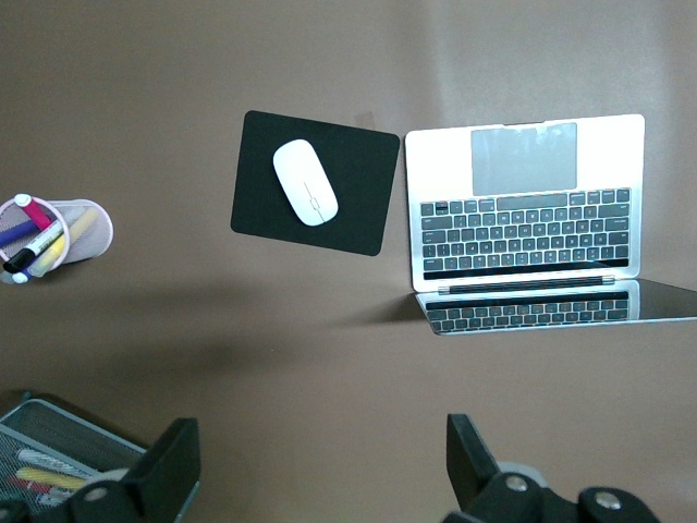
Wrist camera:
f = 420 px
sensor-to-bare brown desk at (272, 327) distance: 0.591 metres
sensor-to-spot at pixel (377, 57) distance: 0.533 metres
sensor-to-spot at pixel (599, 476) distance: 0.608 metres
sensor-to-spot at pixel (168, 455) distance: 0.125 metres
